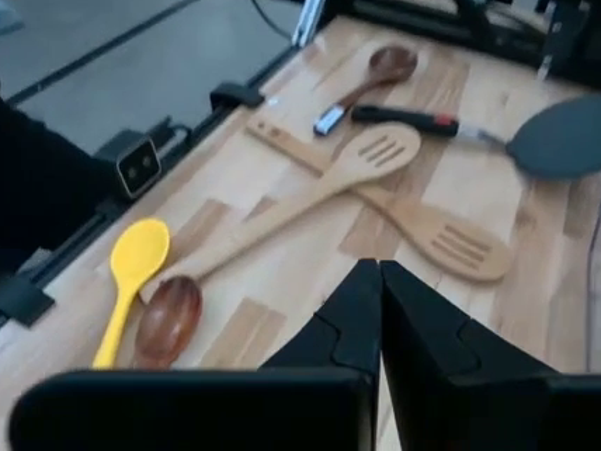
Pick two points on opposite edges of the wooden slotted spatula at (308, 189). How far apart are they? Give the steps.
Physical span ~ 27.6 cm
Edge pixels: (164, 270), (415, 131)
Span in pixels = sqrt((415 - 164)**2 + (270 - 131)**2) = 287 px
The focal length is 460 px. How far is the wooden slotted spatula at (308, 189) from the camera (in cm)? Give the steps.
Distance = focal length * physical span / span in pixels = 460 * 27.6 / 287 = 44.2 cm
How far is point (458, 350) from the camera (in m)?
0.063
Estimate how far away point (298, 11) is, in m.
0.697
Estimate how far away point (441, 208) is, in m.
0.434
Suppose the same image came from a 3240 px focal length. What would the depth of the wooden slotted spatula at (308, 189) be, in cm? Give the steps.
Distance = focal length * physical span / span in pixels = 3240 * 27.6 / 287 = 311.6 cm
